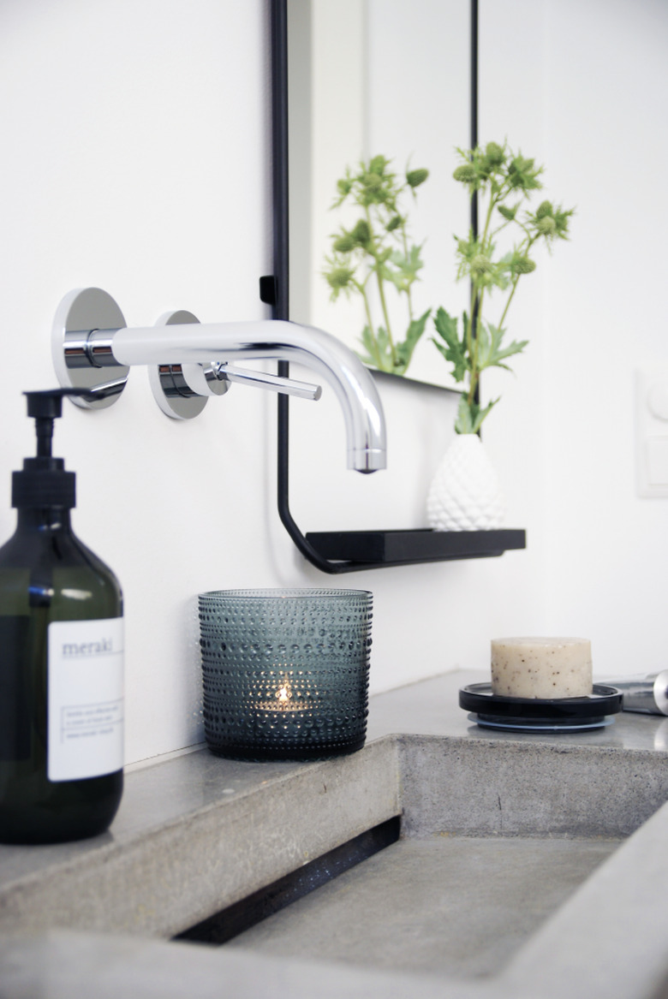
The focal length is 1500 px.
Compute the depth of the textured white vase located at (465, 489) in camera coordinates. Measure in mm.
1361
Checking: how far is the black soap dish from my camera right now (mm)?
1096
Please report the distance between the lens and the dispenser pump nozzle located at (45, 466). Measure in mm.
798
